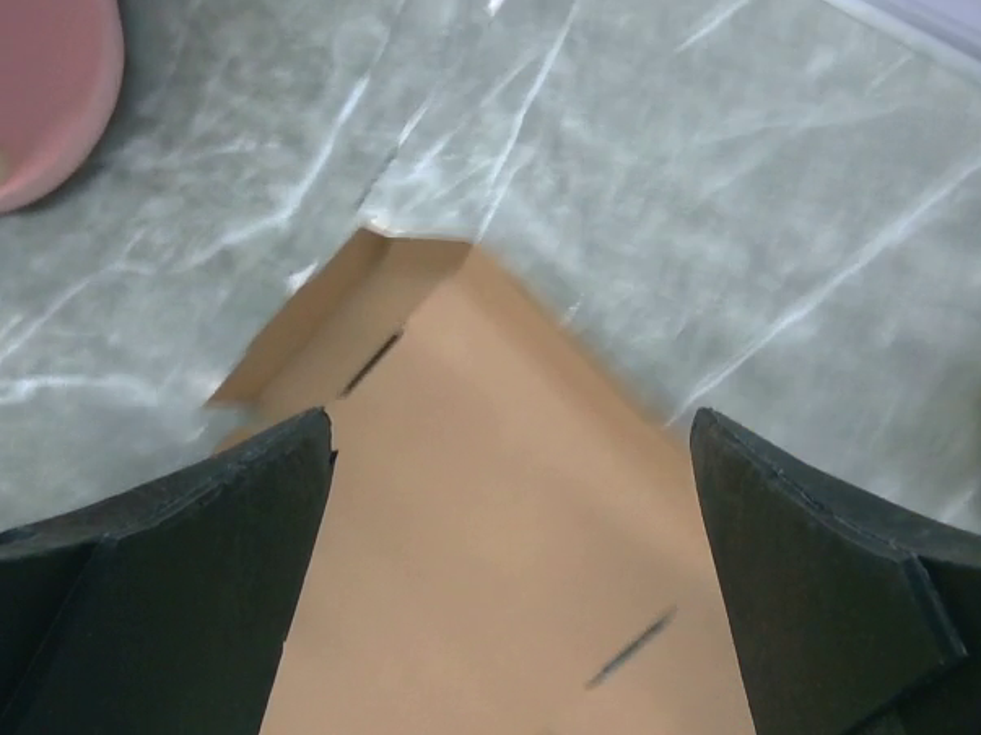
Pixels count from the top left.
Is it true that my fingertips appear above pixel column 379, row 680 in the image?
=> yes
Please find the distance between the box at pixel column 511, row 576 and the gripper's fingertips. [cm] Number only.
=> 20.8
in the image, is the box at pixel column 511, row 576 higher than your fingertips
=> no
